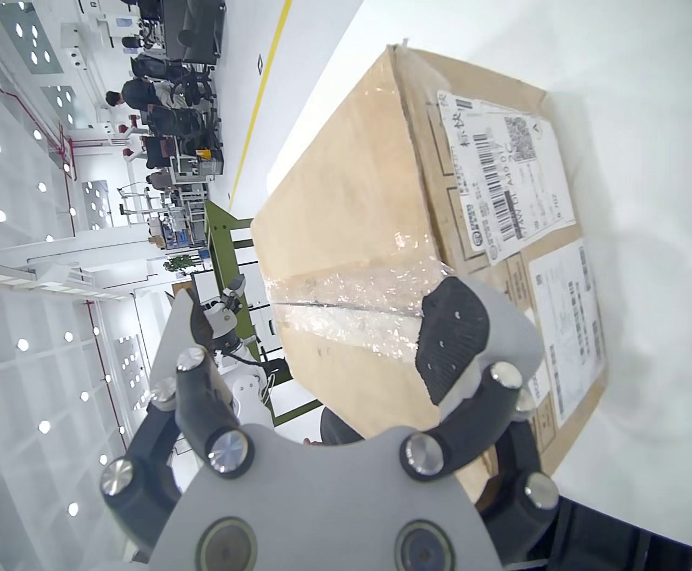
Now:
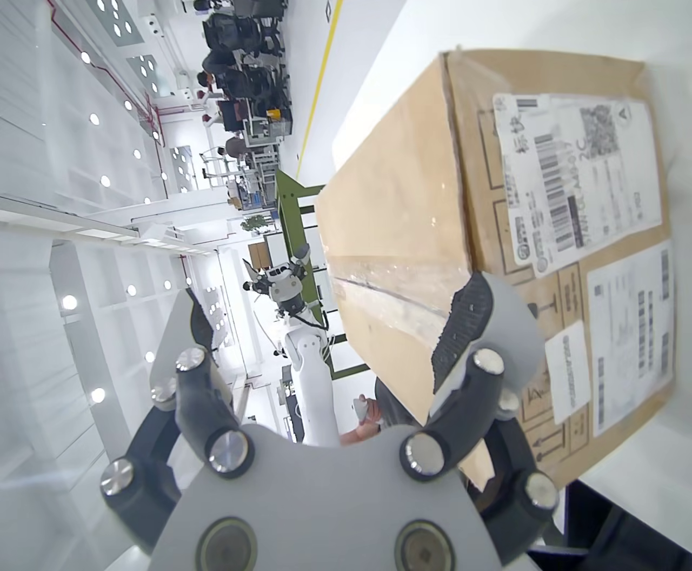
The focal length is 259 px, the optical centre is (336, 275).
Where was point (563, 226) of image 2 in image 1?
[504, 218]
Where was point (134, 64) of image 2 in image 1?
[50, 94]
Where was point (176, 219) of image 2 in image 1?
[84, 259]
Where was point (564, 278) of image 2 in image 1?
[511, 267]
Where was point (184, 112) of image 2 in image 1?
[102, 145]
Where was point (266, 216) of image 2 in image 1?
[194, 256]
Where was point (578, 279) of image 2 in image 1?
[523, 268]
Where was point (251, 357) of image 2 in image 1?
hidden
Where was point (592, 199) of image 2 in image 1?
[522, 196]
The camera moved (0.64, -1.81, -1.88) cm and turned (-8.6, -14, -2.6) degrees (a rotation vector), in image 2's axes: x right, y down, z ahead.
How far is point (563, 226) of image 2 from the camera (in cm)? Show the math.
In image 1: (504, 218)
Lens distortion: too large to triangulate
Estimated depth ~ 11.4 cm
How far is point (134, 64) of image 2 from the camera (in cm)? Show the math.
In image 1: (50, 94)
Lens distortion: too large to triangulate
Estimated depth ~ 491.4 cm
